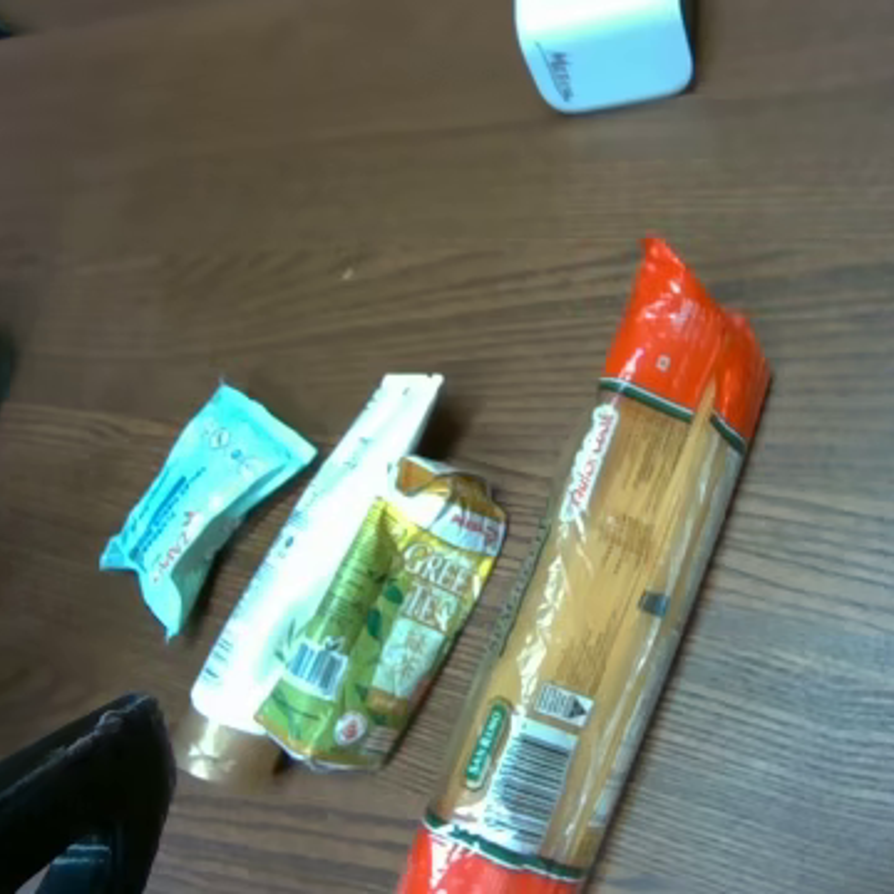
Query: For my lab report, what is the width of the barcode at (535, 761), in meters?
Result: 0.025 m
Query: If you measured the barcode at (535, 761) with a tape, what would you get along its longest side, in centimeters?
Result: 3.8 cm
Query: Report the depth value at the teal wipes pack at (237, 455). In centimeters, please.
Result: 43.6 cm
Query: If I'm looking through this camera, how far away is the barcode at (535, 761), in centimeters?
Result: 29.2 cm
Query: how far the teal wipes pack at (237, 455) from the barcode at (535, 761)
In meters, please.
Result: 0.245 m
